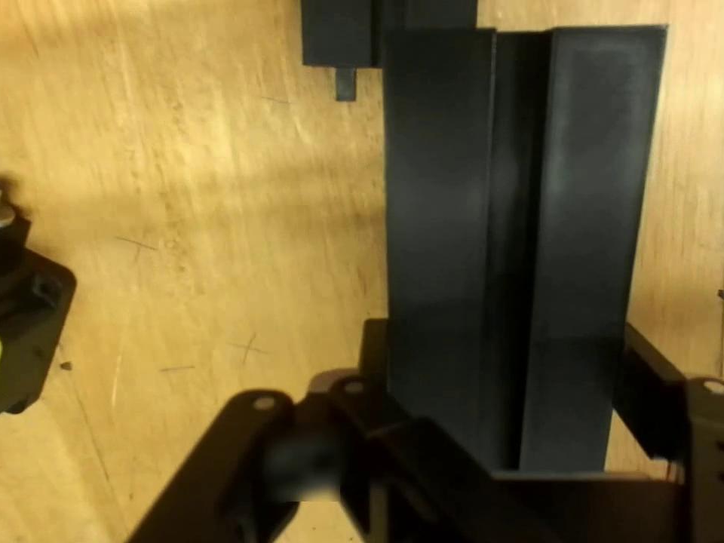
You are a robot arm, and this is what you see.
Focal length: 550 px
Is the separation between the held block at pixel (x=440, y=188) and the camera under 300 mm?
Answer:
yes
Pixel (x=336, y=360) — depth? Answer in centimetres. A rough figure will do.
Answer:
approx. 26 cm
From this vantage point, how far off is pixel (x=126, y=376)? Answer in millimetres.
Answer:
approx. 275 mm
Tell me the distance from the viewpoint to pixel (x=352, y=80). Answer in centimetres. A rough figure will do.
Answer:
approx. 22 cm
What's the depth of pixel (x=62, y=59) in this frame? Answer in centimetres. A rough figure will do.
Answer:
approx. 23 cm
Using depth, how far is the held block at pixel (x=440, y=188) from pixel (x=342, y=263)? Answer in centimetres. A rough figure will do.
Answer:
approx. 12 cm
